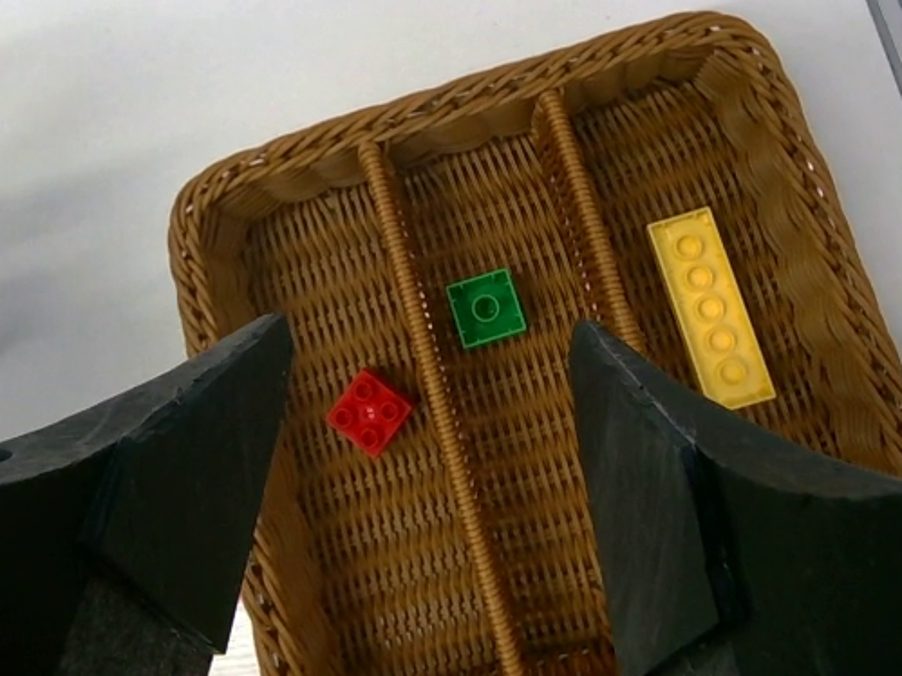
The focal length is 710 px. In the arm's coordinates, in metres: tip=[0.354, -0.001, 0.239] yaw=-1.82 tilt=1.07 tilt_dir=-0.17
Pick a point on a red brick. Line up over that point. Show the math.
Red brick: pixel (371, 411)
Where the gripper would land: (502, 360)
Offset right in the picture ~ -0.061 m
Offset up in the picture ~ -0.025 m
Picture right, in the arm's axes = (cos(yaw), sin(yaw)) = (cos(-1.82), sin(-1.82)) = (-0.247, -0.969)
Picture up, in the arm's axes = (-sin(yaw), cos(yaw)) = (0.969, -0.247)
Move = offset right * picture right + offset up * picture up = -0.061 * (-0.247, -0.969) + (-0.025) * (0.969, -0.247) = (-0.009, 0.065) m
Target = tip + move = (0.354, -0.001) + (-0.009, 0.065) = (0.345, 0.064) m
Distance to move = sqrt((-0.009)**2 + 0.065**2) = 0.066 m
Already lined up (within 0.02 m)? 0.066 >= 0.02, so no
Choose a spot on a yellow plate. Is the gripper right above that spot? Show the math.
Yellow plate: pixel (709, 306)
Where the gripper would land: (502, 360)
Offset right in the picture ~ 0.101 m
Offset up in the picture ~ 0.026 m
Picture right, in the arm's axes = (cos(yaw), sin(yaw)) = (cos(-1.82), sin(-1.82)) = (-0.247, -0.969)
Picture up, in the arm's axes = (-sin(yaw), cos(yaw)) = (0.969, -0.247)
Move = offset right * picture right + offset up * picture up = 0.101 * (-0.247, -0.969) + 0.026 * (0.969, -0.247) = (0.000, -0.104) m
Target = tip + move = (0.354, -0.001) + (0.000, -0.104) = (0.354, -0.105) m
Distance to move = sqrt(0.000**2 + (-0.104)**2) = 0.104 m
Lined up (within 0.02 m)? 0.104 >= 0.02, so no
